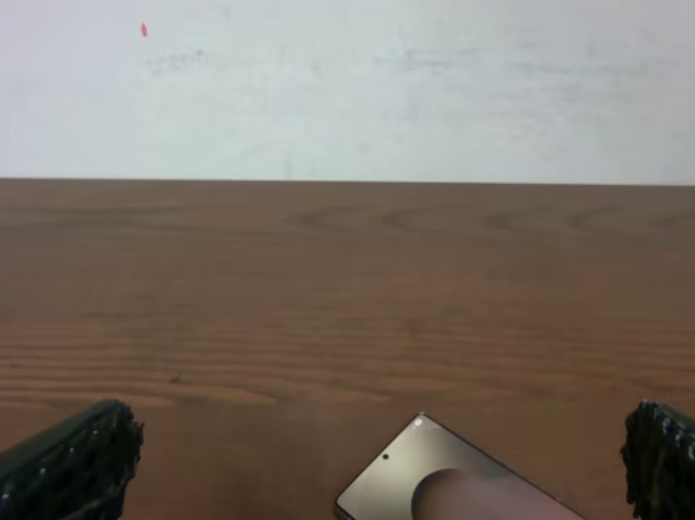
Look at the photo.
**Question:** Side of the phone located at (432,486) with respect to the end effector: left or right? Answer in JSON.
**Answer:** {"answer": "right"}

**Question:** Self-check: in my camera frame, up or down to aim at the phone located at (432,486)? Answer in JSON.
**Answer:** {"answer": "down"}

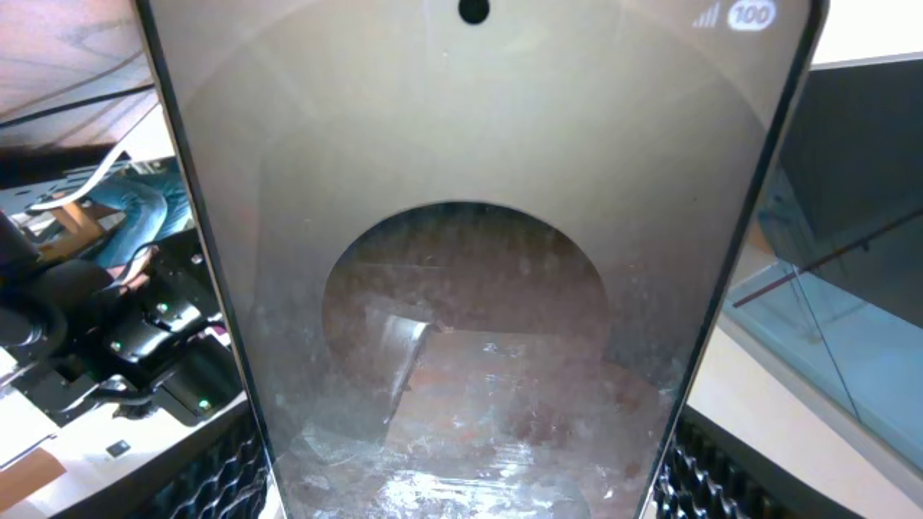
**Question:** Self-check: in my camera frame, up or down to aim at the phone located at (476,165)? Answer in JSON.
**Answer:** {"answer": "up"}

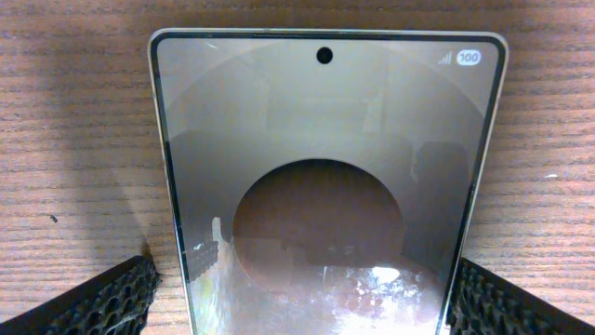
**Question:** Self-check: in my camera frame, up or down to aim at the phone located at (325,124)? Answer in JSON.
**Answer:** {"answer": "up"}

